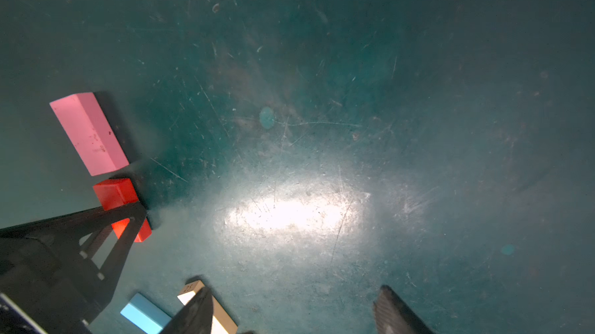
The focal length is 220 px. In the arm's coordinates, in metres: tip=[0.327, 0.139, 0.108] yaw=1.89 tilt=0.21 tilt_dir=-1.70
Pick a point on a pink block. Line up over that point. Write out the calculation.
Pink block: at (77, 109)
Spot straight below the gripper: (310, 194)
Gap right in the picture: about -0.183 m
Gap up in the picture: about 0.062 m
Picture right, in the arm's axes = (cos(yaw), sin(yaw)) = (cos(1.89), sin(1.89)) = (-0.314, 0.949)
Picture up, in the arm's axes = (-sin(yaw), cos(yaw)) = (-0.949, -0.314)
Move = gap right * picture right + gap up * picture up = -0.183 * (-0.314, 0.949) + 0.062 * (-0.949, -0.314) = (-0.001, -0.193) m
New position = tip + move = (0.327, 0.139) + (-0.001, -0.193) = (0.326, -0.054) m
Length of the move = sqrt((-0.001)^2 + (-0.193)^2) = 0.193 m
Lined up before moving (within 0.02 m)? 0.193 >= 0.02, so no
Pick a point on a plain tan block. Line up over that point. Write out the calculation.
Plain tan block: at (223, 326)
Spot straight below the gripper: (310, 194)
Gap right in the picture: about -0.091 m
Gap up in the picture: about -0.160 m
Picture right, in the arm's axes = (cos(yaw), sin(yaw)) = (cos(1.89), sin(1.89)) = (-0.314, 0.949)
Picture up, in the arm's axes = (-sin(yaw), cos(yaw)) = (-0.949, -0.314)
Move = gap right * picture right + gap up * picture up = -0.091 * (-0.314, 0.949) + (-0.160) * (-0.949, -0.314) = (0.180, -0.036) m
New position = tip + move = (0.327, 0.139) + (0.180, -0.036) = (0.507, 0.103) m
Length of the move = sqrt(0.180^2 + (-0.036)^2) = 0.184 m
Lined up before moving (within 0.02 m)? 0.184 >= 0.02, so no
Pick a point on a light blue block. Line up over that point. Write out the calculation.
Light blue block: at (141, 312)
Spot straight below the gripper: (310, 194)
Gap right in the picture: about -0.194 m
Gap up in the picture: about -0.160 m
Picture right, in the arm's axes = (cos(yaw), sin(yaw)) = (cos(1.89), sin(1.89)) = (-0.314, 0.949)
Picture up, in the arm's axes = (-sin(yaw), cos(yaw)) = (-0.949, -0.314)
Move = gap right * picture right + gap up * picture up = -0.194 * (-0.314, 0.949) + (-0.160) * (-0.949, -0.314) = (0.213, -0.134) m
New position = tip + move = (0.327, 0.139) + (0.213, -0.134) = (0.540, 0.005) m
Length of the move = sqrt(0.213^2 + (-0.134)^2) = 0.252 m
Lined up before moving (within 0.02 m)? 0.252 >= 0.02, so no
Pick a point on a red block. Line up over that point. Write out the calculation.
Red block: at (115, 192)
Spot straight below the gripper: (310, 194)
Gap right in the picture: about -0.175 m
Gap up in the picture: about -0.006 m
Picture right, in the arm's axes = (cos(yaw), sin(yaw)) = (cos(1.89), sin(1.89)) = (-0.314, 0.949)
Picture up, in the arm's axes = (-sin(yaw), cos(yaw)) = (-0.949, -0.314)
Move = gap right * picture right + gap up * picture up = -0.175 * (-0.314, 0.949) + (-0.006) * (-0.949, -0.314) = (0.061, -0.164) m
New position = tip + move = (0.327, 0.139) + (0.061, -0.164) = (0.388, -0.025) m
Length of the move = sqrt(0.061^2 + (-0.164)^2) = 0.175 m
Lined up before moving (within 0.02 m)? 0.175 >= 0.02, so no
